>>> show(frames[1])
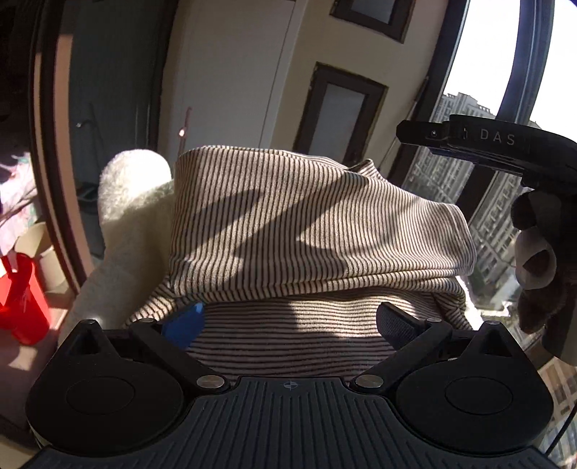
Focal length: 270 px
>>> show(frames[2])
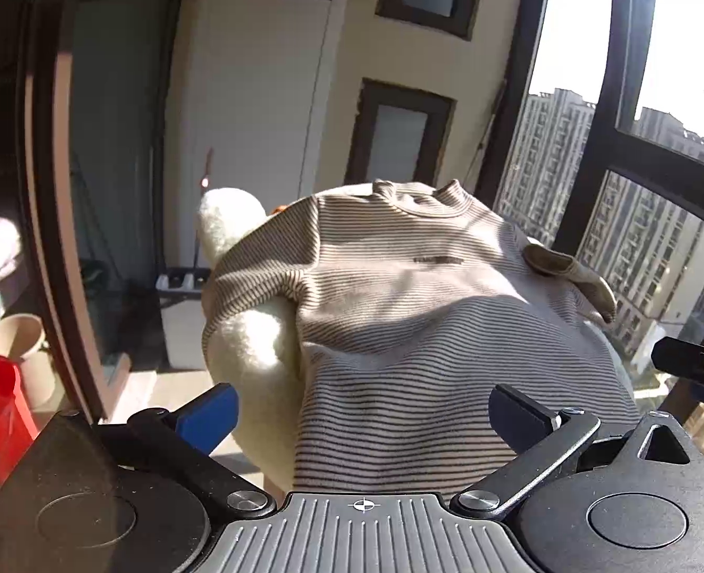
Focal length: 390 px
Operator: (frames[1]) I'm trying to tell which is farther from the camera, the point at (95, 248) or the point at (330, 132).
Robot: point at (330, 132)
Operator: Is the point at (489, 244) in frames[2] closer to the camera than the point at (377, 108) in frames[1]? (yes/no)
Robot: yes
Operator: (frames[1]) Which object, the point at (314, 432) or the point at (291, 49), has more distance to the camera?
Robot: point at (291, 49)
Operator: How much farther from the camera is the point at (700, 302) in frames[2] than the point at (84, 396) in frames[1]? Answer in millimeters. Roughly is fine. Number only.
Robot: 683
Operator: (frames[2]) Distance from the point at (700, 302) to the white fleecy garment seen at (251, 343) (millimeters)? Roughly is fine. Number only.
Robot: 1081
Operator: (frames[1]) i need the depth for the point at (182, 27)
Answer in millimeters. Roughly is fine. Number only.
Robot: 1089
